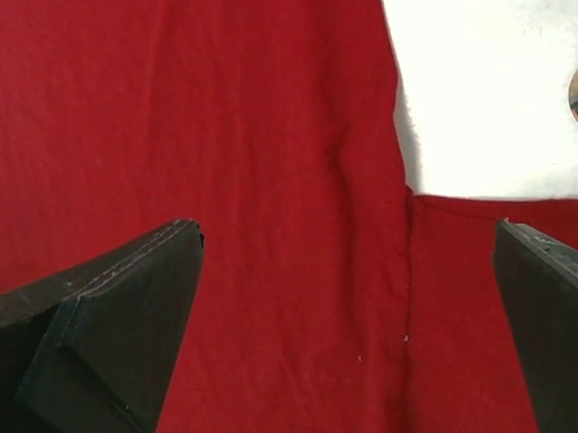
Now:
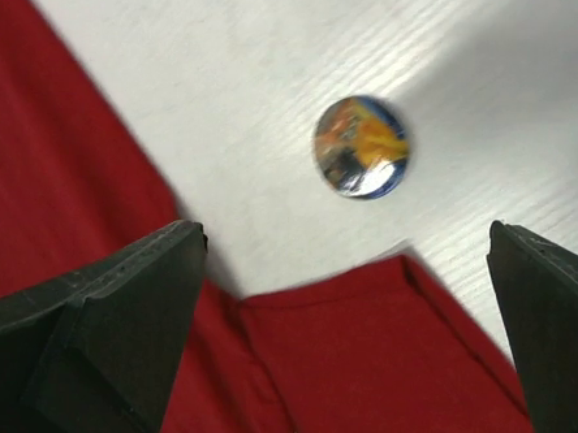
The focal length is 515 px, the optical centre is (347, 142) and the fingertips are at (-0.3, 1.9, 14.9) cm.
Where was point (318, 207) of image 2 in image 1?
[548, 132]
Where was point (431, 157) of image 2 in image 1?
out of view
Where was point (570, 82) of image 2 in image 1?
out of view
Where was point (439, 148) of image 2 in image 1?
out of view
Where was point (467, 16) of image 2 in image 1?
out of view
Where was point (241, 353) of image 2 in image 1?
[399, 241]
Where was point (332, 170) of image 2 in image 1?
out of view
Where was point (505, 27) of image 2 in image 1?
out of view
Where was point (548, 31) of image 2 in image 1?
out of view
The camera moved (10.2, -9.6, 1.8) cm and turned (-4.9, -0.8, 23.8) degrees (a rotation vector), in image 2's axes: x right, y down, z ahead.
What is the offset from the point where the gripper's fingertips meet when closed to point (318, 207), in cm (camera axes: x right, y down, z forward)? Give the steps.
Match in image 1: (548, 132)
Lens distortion: small
Without the rotation = (548, 132) rotated by (4.9, 0.8, -23.8) degrees = (528, 5)
Disparity in x = 528 − 318 = 210 px
Pixels from centre = 528 − 347 = 181 px
Depth = (focal length × move right − pixels from centre × move ahead) / disparity = (515 × 10.2 − 181 × 1.8) / 210 = (5253 − 325.8) / 210 = 4927.2 / 210 = 23.5 cm
Right of the camera = (x − centre x) × depth / focal length = (318 − 347) × 23.5 / 515 = -1.3 cm
Down from the camera = (y − centre y) × depth / focal length = (207 − 142) × 23.5 / 515 = 3.0 cm
From the fingertips = (right, down, depth) − fingertips = (-1.3, 3.0, 23.5) − (-0.3, 1.9, 14.9) = (-1.0, 1.1, 8.6) cm
Would closing now pinch that exact spot? no
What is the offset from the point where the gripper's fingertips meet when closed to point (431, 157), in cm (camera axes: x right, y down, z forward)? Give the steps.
Match in image 1: out of view, so can't triangulate
Depth by eye ≈ 20.9 cm
Right of the camera = (x − centre x) × depth / focal length = (431 − 347) × 20.9 / 515 = 3.4 cm
Down from the camera = (y − centre y) × depth / focal length = (157 − 142) × 20.9 / 515 = 0.6 cm
From the fingertips = (right, down, depth) − fingertips = (3.4, 0.6, 20.9) − (-0.3, 1.9, 14.9) = (3.7, -1.3, 6.0) cm
Would closing now pinch that exact spot? no
